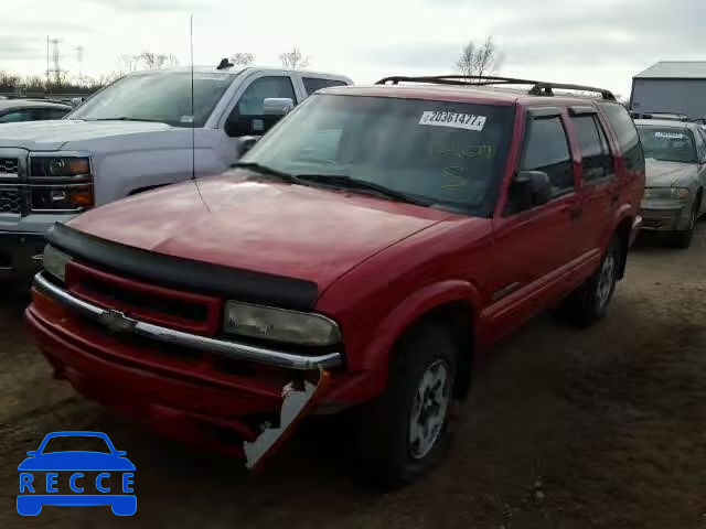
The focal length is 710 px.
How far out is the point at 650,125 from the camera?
11148mm

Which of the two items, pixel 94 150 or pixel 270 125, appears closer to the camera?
pixel 94 150

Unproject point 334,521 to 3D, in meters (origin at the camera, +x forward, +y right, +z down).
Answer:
(3.01, -0.08, 1.09)

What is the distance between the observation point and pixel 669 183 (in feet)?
30.7

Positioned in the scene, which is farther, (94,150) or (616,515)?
(94,150)

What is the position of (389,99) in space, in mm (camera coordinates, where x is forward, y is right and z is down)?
(4227, 220, -980)

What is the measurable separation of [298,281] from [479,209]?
1.32 m

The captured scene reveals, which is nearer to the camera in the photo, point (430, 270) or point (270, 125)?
point (430, 270)

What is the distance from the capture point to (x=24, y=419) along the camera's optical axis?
375 cm

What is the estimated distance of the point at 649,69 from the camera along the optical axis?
60.3m

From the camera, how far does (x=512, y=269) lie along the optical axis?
386cm

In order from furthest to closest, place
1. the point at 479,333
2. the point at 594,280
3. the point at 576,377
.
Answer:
the point at 594,280, the point at 576,377, the point at 479,333

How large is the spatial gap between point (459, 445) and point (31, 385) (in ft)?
8.17

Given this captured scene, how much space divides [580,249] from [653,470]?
1.72m

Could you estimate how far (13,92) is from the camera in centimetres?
3206

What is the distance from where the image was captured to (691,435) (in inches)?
157

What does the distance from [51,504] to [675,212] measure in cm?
847

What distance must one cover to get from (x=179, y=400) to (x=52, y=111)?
9904 millimetres

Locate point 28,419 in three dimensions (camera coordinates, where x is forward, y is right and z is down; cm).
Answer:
(375, -171, 82)

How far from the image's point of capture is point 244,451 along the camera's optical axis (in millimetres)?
2744

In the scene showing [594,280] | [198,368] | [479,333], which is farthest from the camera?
[594,280]

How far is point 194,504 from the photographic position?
10.1 feet

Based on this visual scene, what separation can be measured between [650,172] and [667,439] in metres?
6.78
